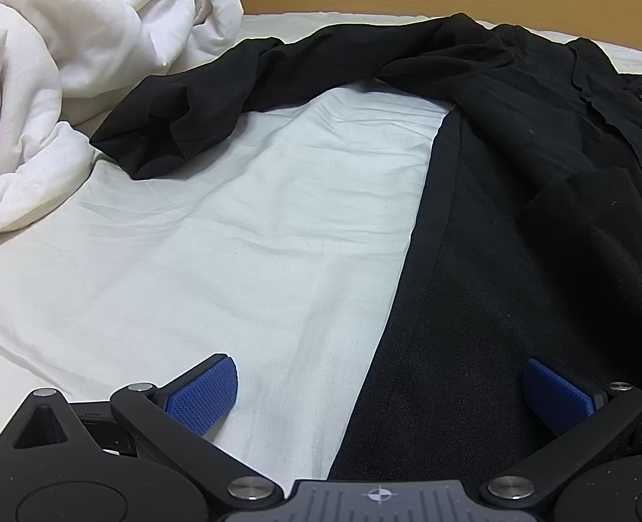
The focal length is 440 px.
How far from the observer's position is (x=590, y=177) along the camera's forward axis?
0.175 m

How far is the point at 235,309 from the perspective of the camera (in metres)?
0.181

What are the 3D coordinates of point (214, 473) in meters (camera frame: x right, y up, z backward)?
(-0.019, -0.036, -0.068)

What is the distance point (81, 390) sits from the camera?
14.9 cm

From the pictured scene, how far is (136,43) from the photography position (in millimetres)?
300

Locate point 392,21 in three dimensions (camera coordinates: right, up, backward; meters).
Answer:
(0.127, 0.467, -0.761)

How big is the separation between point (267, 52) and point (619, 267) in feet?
0.997

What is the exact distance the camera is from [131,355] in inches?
6.42

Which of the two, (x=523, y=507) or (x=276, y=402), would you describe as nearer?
(x=523, y=507)

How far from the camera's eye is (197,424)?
11.7 centimetres

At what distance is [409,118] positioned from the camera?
332mm

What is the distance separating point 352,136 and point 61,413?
0.267 metres

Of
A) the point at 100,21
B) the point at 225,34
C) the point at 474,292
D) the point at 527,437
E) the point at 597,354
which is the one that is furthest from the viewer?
the point at 225,34

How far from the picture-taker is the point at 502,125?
0.888 ft

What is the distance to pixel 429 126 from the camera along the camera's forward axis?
0.319 metres

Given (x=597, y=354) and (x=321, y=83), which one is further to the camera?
(x=321, y=83)

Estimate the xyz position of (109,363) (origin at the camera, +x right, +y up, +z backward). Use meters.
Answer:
(-0.086, -0.041, -0.160)

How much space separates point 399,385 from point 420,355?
0.049ft

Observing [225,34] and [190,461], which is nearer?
[190,461]

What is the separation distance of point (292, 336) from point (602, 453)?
123mm

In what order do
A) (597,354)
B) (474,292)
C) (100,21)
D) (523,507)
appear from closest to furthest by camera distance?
(523,507)
(597,354)
(474,292)
(100,21)

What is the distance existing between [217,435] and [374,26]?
0.385 m

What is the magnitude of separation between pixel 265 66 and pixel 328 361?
0.261 m
